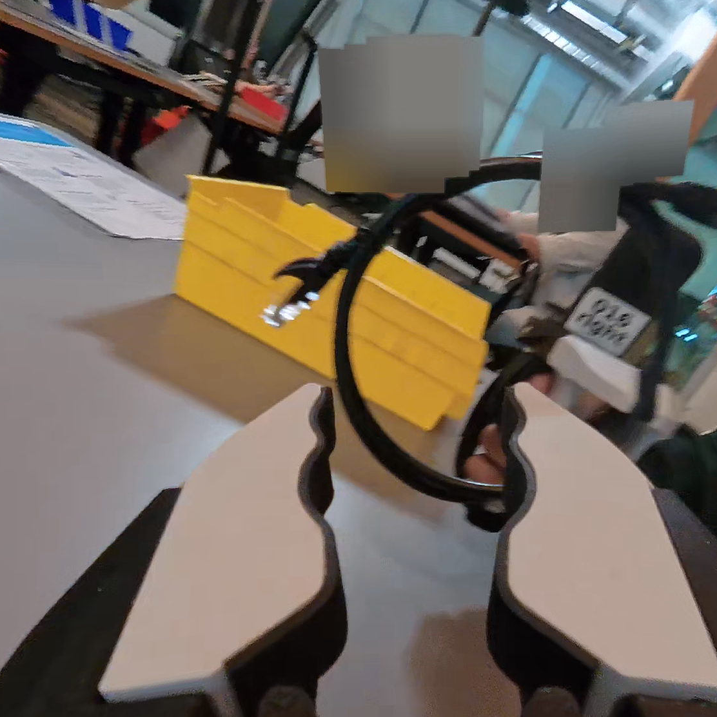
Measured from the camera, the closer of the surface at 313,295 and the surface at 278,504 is the surface at 278,504.
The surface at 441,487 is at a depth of 179 mm.
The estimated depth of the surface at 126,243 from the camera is 574 mm.
